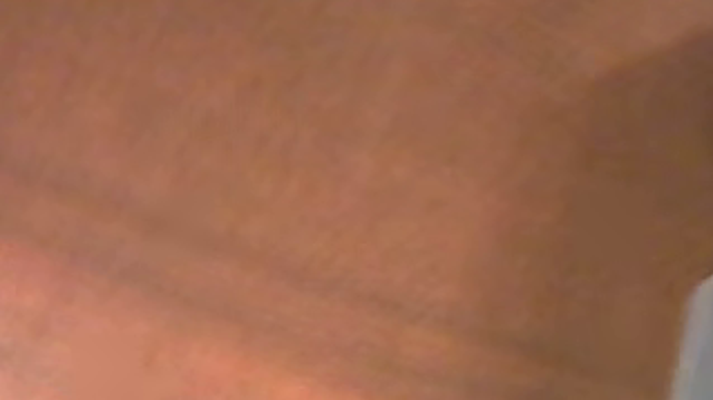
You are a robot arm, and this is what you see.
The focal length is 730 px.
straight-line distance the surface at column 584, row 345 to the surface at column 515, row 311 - 34 mm
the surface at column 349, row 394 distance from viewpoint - 302 mm
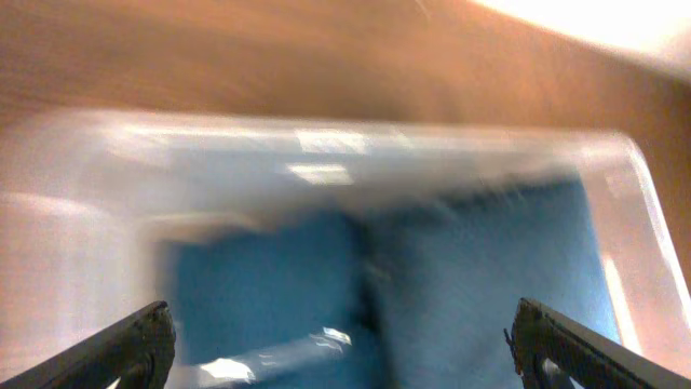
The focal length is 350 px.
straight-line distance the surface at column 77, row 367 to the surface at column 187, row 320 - 130 mm
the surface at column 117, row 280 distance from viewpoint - 228 mm
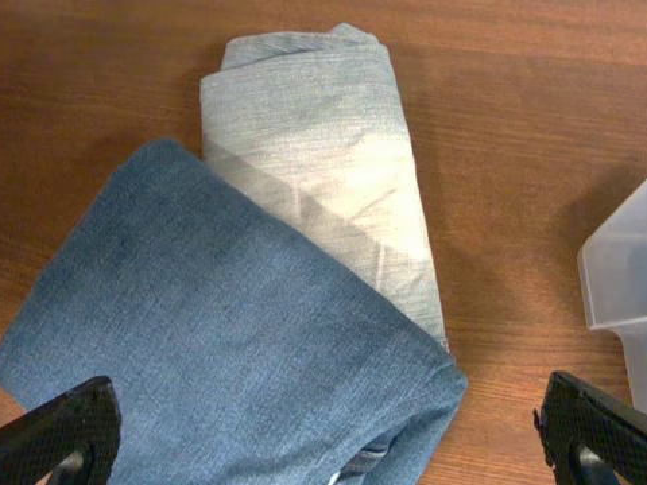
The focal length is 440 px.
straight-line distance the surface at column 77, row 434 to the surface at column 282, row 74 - 276 mm
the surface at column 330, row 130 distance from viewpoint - 304 mm
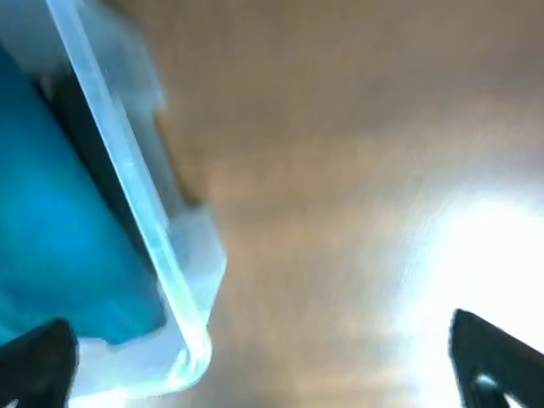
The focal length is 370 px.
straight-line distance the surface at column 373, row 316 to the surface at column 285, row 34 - 262 mm
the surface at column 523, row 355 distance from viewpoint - 73 mm
